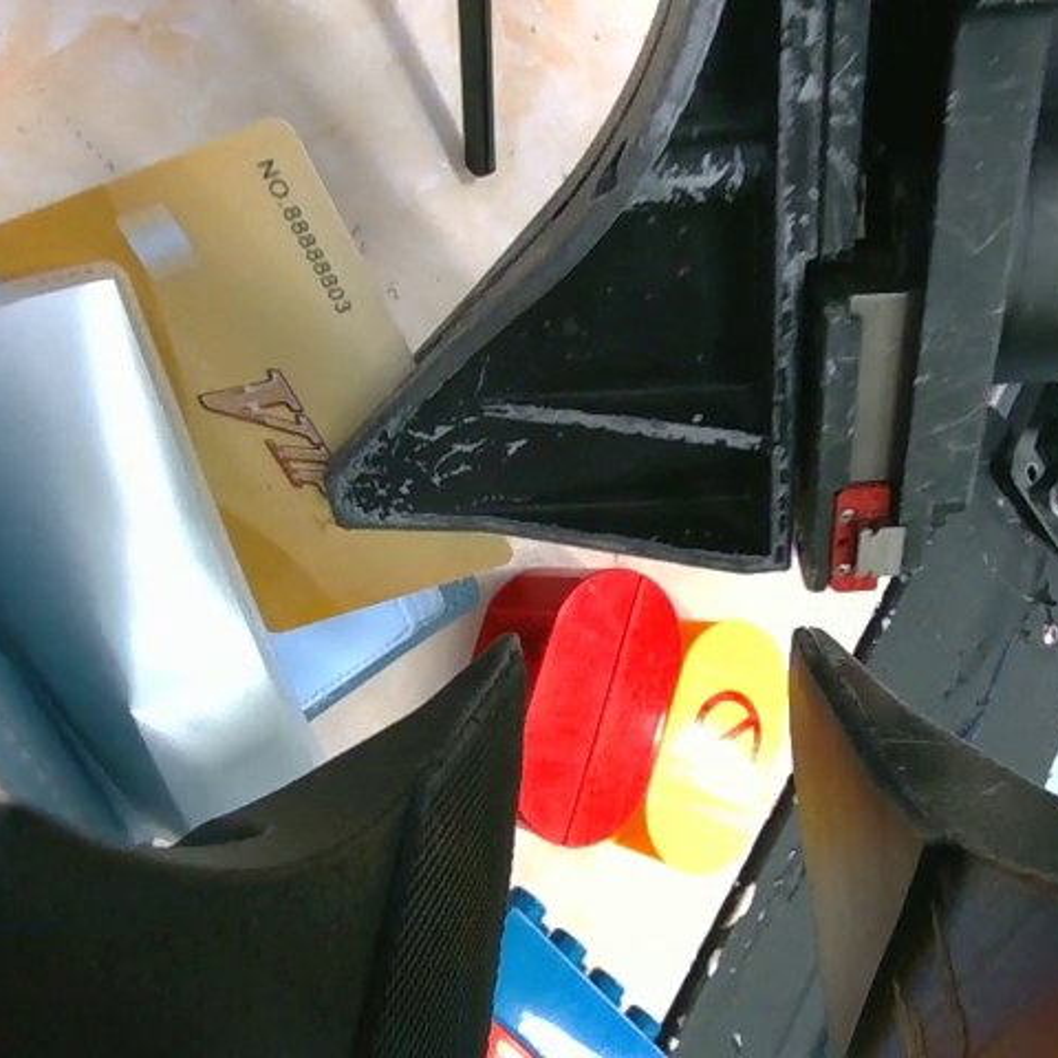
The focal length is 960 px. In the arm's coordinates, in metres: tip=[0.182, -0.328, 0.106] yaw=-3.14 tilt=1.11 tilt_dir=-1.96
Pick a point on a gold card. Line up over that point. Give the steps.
Gold card: at (223, 232)
Where the gripper would land: (421, 644)
Offset right in the picture ≈ -0.061 m
Offset up in the picture ≈ 0.063 m
Picture right, in the arm's axes = (cos(yaw), sin(yaw)) = (cos(-3.14), sin(-3.14)) = (-1.000, -0.002)
Picture up, in the arm's axes = (-sin(yaw), cos(yaw)) = (0.002, -1.000)
Move = offset right * picture right + offset up * picture up = -0.061 * (-1.000, -0.002) + 0.063 * (0.002, -1.000) = (0.061, -0.063) m
Goal = tip + move = (0.182, -0.328) + (0.061, -0.063) = (0.243, -0.391) m
Distance to move = sqrt(0.061^2 + (-0.063)^2) = 0.088 m
Lined up already (within 0.02 m)? 0.088 >= 0.02, so no
